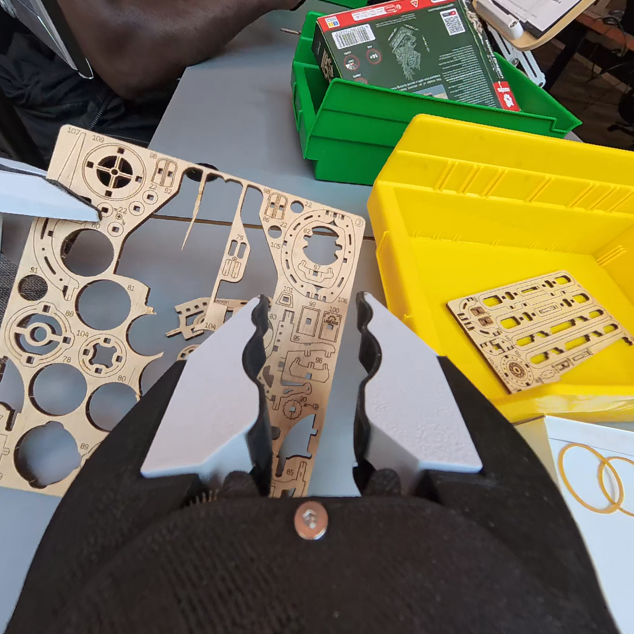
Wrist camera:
The distance between the camera and pixel x=354, y=23 comes out to 13.3 inches.
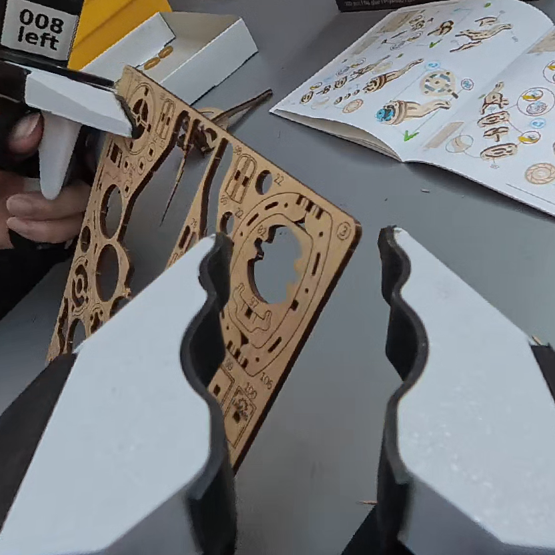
The distance between the camera and pixel x=441, y=471 comes out to 2.8 inches.
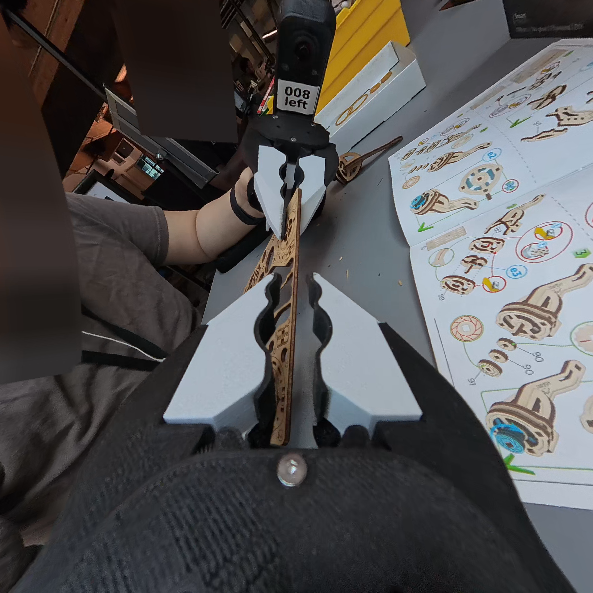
The distance between the camera and pixel x=590, y=384 comes out to 3.7 inches.
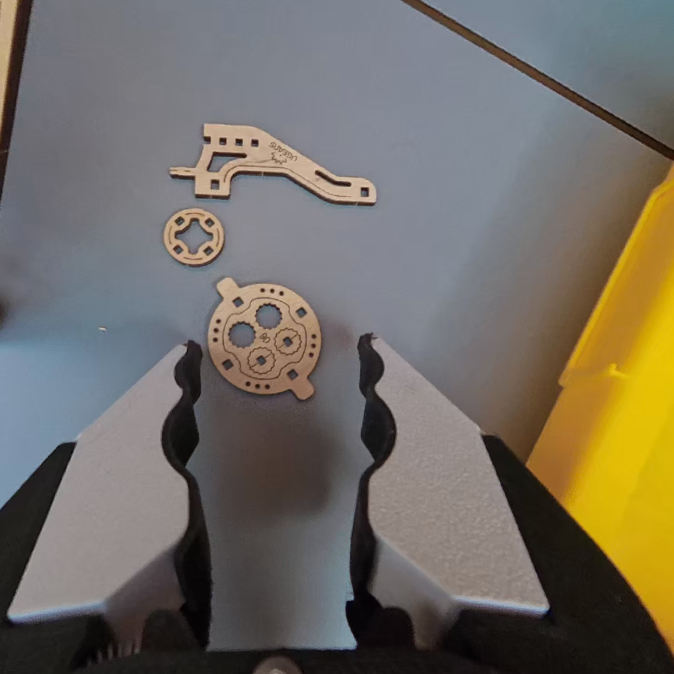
The distance between the camera and pixel x=235, y=275 comes out to 6.4 inches.
